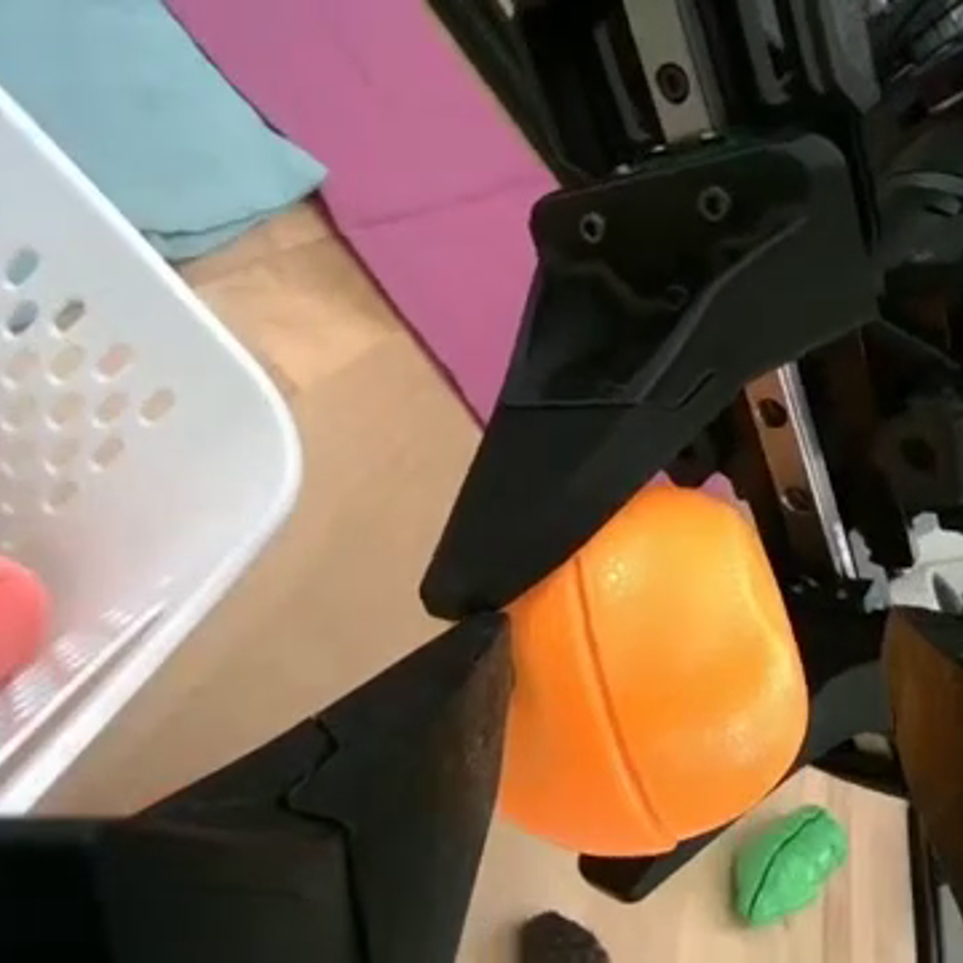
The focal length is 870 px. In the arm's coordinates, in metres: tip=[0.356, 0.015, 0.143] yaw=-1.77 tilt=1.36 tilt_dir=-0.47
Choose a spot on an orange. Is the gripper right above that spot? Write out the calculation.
Orange: pixel (659, 680)
Where the gripper would land: (561, 700)
Gap right in the image ~ 0.003 m
Gap up in the image ~ -0.001 m
Image right, in the arm's axes = (cos(yaw), sin(yaw)) = (cos(-1.77), sin(-1.77)) = (-0.198, -0.980)
Image up, in the arm's axes = (-sin(yaw), cos(yaw)) = (0.980, -0.198)
Move = gap right * image right + gap up * image up = 0.003 * (-0.198, -0.980) + (-0.001) * (0.980, -0.198) = (-0.002, -0.003) m
New position = tip + move = (0.356, 0.015) + (-0.002, -0.003) = (0.354, 0.012) m
Distance to move = sqrt((-0.002)**2 + (-0.003)**2) = 0.004 m
Lined up (within 0.02 m)? 0.004 < 0.02, so yes
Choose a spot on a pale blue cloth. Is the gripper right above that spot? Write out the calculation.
Pale blue cloth: pixel (100, 65)
Where the gripper would land: (561, 700)
Gap right in the image ~ -0.122 m
Gap up in the image ~ 0.245 m
Image right, in the arm's axes = (cos(yaw), sin(yaw)) = (cos(-1.77), sin(-1.77)) = (-0.198, -0.980)
Image up, in the arm's axes = (-sin(yaw), cos(yaw)) = (0.980, -0.198)
Move = gap right * image right + gap up * image up = -0.122 * (-0.198, -0.980) + 0.245 * (0.980, -0.198) = (0.264, 0.071) m
New position = tip + move = (0.356, 0.015) + (0.264, 0.071) = (0.620, 0.086) m
Distance to move = sqrt(0.264**2 + 0.071**2) = 0.273 m
Lined up (within 0.02 m)? 0.273 >= 0.02, so no
